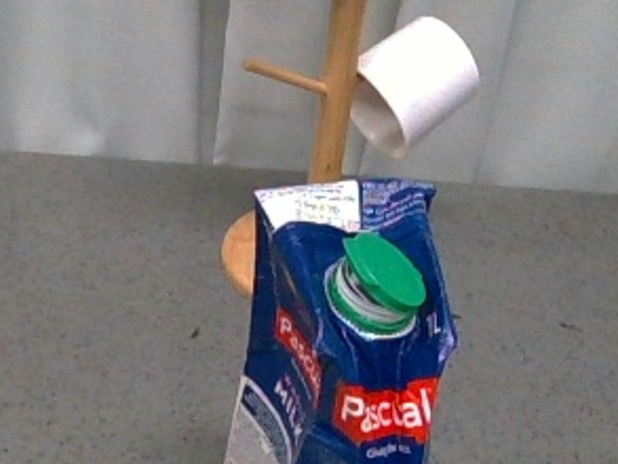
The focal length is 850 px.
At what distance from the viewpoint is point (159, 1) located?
2.085 feet

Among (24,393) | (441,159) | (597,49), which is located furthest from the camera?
(441,159)

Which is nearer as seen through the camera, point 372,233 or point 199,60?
point 372,233

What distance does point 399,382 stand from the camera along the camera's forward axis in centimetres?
27.2

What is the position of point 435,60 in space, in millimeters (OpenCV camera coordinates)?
(77, -106, 534)

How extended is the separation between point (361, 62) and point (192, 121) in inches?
8.06

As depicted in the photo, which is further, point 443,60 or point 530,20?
point 530,20

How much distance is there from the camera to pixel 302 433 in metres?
0.29

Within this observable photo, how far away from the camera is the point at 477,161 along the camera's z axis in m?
0.74

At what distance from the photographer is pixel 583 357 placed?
1.853ft

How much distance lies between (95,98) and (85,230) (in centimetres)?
12.9

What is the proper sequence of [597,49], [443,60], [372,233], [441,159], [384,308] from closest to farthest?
[384,308] < [372,233] < [443,60] < [597,49] < [441,159]

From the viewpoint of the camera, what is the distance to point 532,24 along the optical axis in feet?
2.22

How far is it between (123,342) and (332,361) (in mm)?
280

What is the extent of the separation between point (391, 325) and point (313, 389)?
3.5 cm

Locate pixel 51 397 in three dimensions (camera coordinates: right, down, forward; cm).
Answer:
(-14.7, 9.5, 46.7)

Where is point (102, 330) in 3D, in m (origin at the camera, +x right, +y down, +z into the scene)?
(-0.131, 0.062, 0.523)

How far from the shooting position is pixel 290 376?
317 mm

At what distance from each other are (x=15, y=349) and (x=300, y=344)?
269 mm

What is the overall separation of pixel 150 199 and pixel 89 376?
0.20 meters

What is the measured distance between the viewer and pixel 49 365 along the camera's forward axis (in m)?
0.49

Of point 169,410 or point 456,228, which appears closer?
point 169,410

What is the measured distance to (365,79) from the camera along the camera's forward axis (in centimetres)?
52.9
